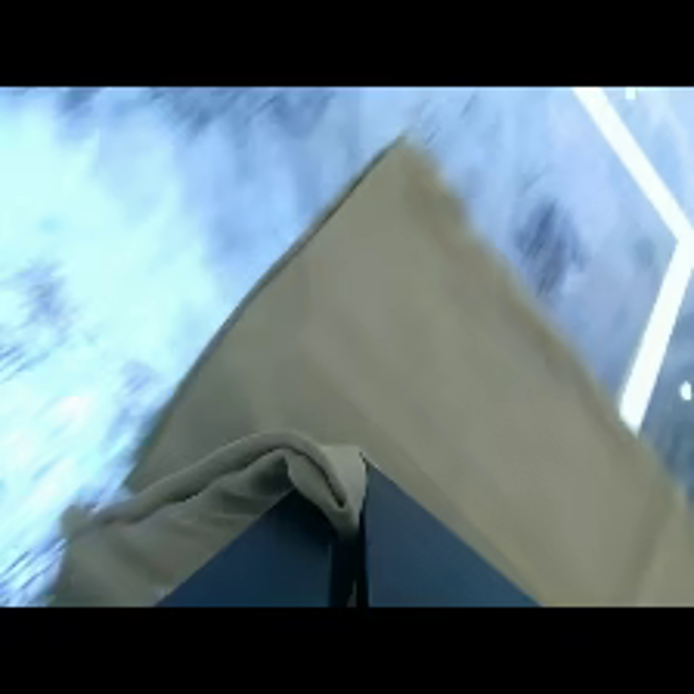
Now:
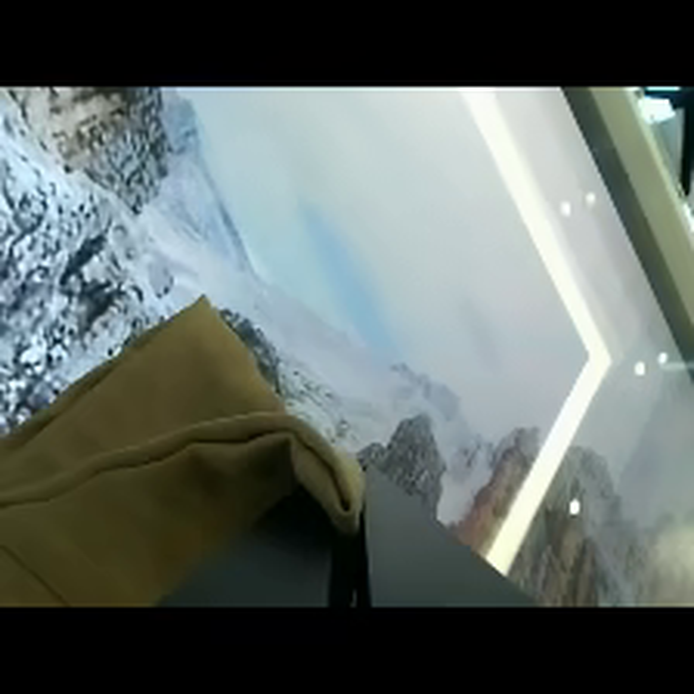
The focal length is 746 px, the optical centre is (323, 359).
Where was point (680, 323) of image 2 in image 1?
out of view
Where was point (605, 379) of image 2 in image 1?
out of view
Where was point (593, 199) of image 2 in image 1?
out of view
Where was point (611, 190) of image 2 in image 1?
out of view
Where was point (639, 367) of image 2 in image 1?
out of view
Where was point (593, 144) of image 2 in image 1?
out of view
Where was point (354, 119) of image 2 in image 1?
out of view
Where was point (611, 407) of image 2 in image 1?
out of view
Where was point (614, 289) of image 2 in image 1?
out of view
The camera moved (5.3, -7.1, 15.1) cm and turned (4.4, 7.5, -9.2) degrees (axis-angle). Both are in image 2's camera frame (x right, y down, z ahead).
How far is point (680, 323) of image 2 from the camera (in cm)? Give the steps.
In image 1: out of view, so can't triangulate
Estimated depth ~ 66.8 cm
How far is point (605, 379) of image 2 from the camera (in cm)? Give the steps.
In image 1: out of view, so can't triangulate
Estimated depth ~ 55.4 cm
